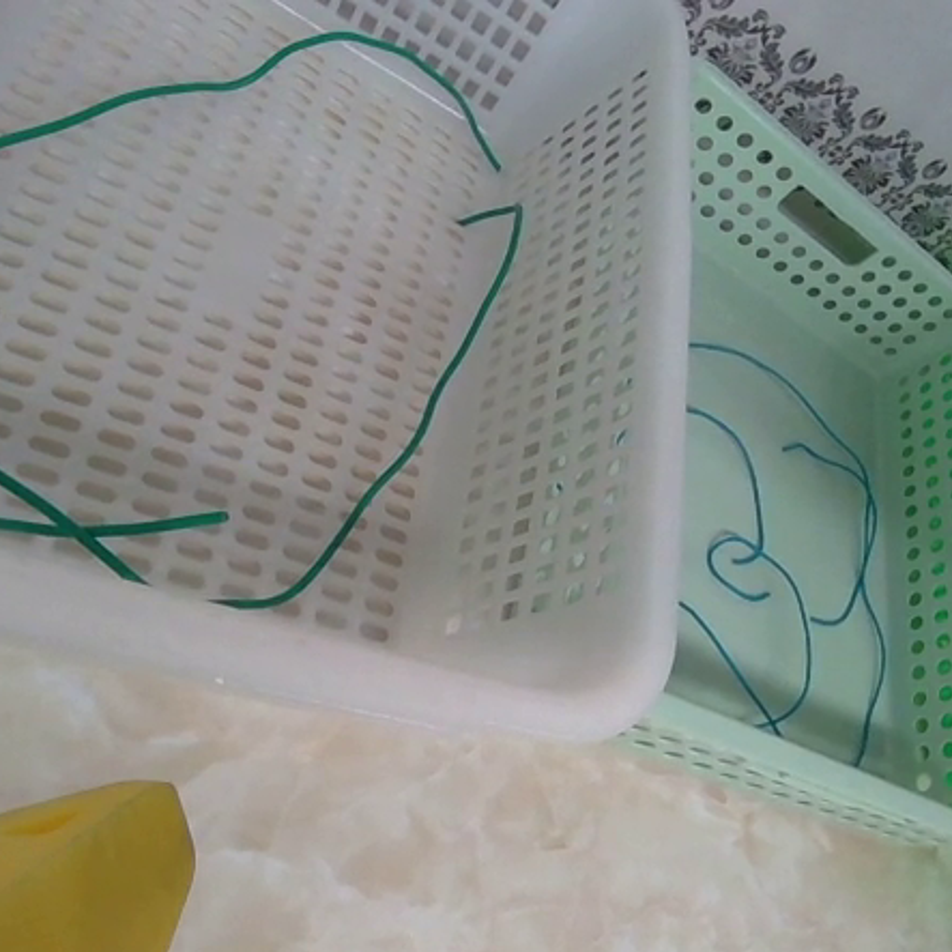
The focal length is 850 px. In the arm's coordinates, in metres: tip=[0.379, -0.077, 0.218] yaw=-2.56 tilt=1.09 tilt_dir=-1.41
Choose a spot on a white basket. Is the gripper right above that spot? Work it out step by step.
White basket: pixel (572, 323)
Where the gripper would land: (166, 912)
Gap right in the picture ≈ 0.082 m
Gap up in the picture ≈ 0.206 m
Picture right, in the arm's axes = (cos(yaw), sin(yaw)) = (cos(-2.56), sin(-2.56)) = (-0.836, -0.549)
Picture up, in the arm's axes = (-sin(yaw), cos(yaw)) = (0.549, -0.836)
Move = gap right * picture right + gap up * picture up = 0.082 * (-0.836, -0.549) + 0.206 * (0.549, -0.836) = (0.045, -0.217) m
Target = tip + move = (0.379, -0.077) + (0.045, -0.217) = (0.424, -0.294) m
Length of the move = sqrt(0.045^2 + (-0.217)^2) = 0.222 m
Lined up (within 0.02 m)? 0.222 >= 0.02, so no
